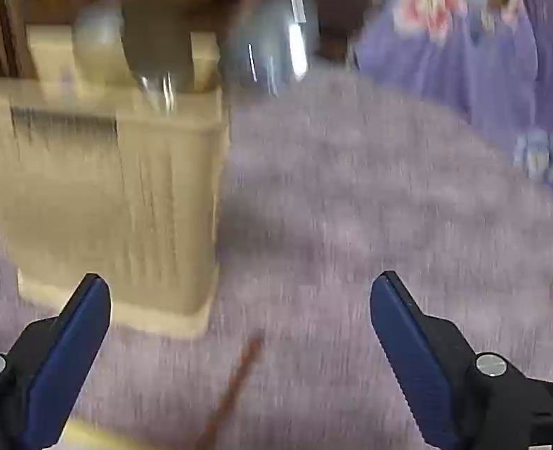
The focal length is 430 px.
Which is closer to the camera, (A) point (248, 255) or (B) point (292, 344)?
(B) point (292, 344)

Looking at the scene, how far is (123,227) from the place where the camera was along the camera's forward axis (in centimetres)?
20.2

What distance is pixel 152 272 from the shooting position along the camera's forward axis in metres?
0.225

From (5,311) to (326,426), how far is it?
0.697 feet

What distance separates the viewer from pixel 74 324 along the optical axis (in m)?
0.088

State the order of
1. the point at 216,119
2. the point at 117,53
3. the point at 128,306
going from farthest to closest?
the point at 128,306 > the point at 117,53 > the point at 216,119

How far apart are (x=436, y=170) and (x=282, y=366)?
0.269 meters

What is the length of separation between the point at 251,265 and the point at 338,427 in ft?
0.430

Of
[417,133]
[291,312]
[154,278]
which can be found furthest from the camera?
[417,133]

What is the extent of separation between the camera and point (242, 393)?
0.234 meters

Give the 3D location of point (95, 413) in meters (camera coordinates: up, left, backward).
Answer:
(-0.108, 0.097, -0.209)

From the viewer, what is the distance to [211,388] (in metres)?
0.233

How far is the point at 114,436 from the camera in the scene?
0.661 ft

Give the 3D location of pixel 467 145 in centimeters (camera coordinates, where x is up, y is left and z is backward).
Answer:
(8.6, -22.2, -46.0)

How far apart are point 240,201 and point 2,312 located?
20.6 cm

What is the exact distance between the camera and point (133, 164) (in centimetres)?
17.2

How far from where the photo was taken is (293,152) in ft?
1.366

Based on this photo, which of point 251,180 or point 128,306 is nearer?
point 128,306

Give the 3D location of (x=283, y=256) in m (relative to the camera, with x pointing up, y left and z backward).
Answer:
(-0.023, -0.005, -0.317)

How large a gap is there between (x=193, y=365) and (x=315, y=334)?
0.258 feet

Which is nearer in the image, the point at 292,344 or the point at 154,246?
the point at 154,246

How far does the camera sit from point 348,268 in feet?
1.032

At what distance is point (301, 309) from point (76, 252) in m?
0.146
